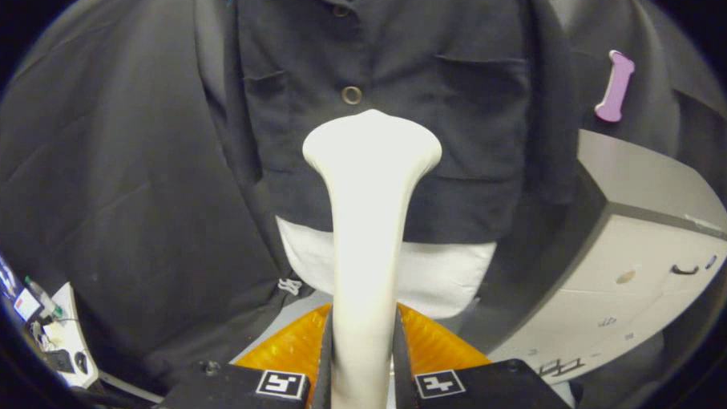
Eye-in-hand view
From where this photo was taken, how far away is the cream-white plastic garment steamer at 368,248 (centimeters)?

Its depth is about 12.9 centimeters.

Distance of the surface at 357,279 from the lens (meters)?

I'd say 0.122 meters.

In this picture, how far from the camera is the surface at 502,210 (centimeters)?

Depth: 25.5 centimeters.

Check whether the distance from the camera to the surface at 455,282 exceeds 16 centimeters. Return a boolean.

True

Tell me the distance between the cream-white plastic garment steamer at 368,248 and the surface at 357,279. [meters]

Estimated: 0.019 meters.

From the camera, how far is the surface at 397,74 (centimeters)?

22.2 centimeters or so.

